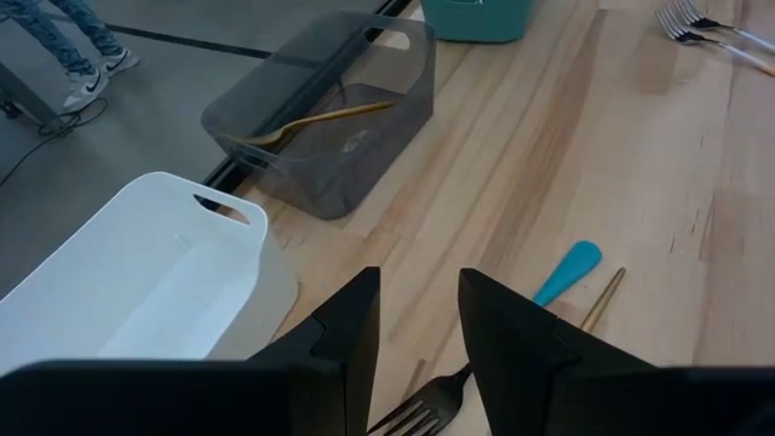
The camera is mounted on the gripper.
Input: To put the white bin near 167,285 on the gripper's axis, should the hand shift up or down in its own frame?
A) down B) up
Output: A) down
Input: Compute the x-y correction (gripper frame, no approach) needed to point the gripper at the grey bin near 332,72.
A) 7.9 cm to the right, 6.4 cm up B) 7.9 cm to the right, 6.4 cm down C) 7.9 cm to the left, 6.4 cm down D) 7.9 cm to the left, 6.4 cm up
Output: D) 7.9 cm to the left, 6.4 cm up
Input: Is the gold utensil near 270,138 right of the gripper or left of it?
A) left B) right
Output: A) left
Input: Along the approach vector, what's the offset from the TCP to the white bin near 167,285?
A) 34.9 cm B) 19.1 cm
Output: B) 19.1 cm
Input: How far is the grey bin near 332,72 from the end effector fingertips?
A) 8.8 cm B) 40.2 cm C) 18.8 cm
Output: B) 40.2 cm
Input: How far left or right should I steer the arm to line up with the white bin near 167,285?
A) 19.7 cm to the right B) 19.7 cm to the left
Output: B) 19.7 cm to the left
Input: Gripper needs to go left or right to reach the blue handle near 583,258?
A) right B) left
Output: A) right
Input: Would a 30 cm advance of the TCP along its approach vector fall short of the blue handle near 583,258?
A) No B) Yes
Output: A) No
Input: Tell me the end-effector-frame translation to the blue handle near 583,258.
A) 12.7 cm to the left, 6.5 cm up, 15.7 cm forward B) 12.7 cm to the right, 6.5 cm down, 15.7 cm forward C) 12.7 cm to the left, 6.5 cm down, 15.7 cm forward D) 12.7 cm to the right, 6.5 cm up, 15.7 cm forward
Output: B) 12.7 cm to the right, 6.5 cm down, 15.7 cm forward
